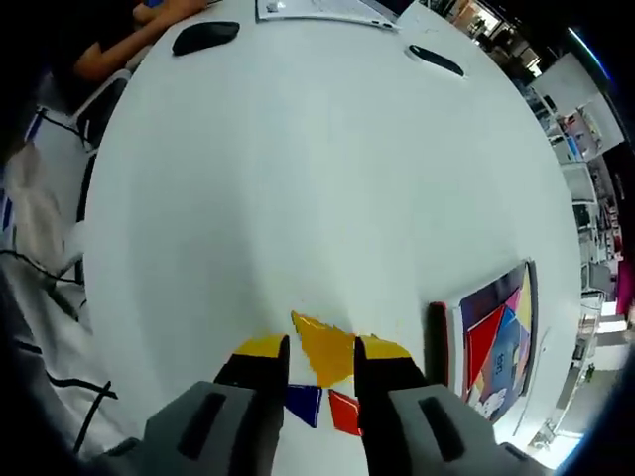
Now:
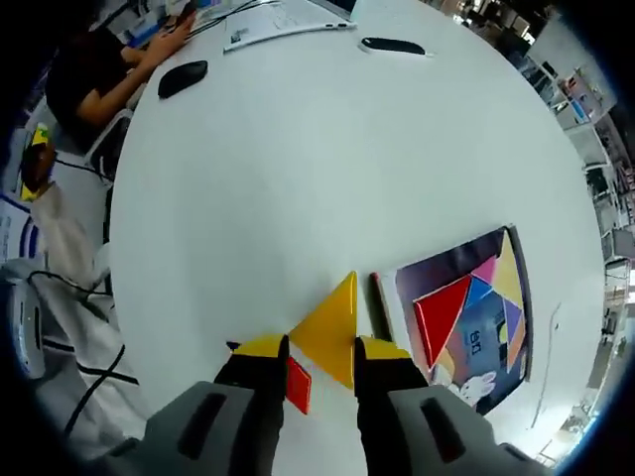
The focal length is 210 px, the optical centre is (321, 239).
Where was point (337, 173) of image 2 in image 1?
[403, 186]
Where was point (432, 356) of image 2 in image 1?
[471, 378]
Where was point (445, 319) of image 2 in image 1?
[485, 345]
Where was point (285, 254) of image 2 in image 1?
[345, 278]
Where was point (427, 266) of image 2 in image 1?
[479, 296]
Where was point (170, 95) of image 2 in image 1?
[186, 53]
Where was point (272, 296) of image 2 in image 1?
[326, 329]
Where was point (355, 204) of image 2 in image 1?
[420, 226]
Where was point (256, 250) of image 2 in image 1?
[308, 270]
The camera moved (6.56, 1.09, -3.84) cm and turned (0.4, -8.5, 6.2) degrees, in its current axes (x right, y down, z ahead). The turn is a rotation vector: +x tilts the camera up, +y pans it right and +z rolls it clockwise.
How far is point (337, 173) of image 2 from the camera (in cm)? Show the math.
In image 1: (403, 186)
Lens distortion: too large to triangulate
Estimated depth ≈ 17.7 cm
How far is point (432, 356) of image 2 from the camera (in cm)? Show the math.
In image 1: (471, 378)
Lens distortion: too large to triangulate
Estimated depth ≈ 12.7 cm
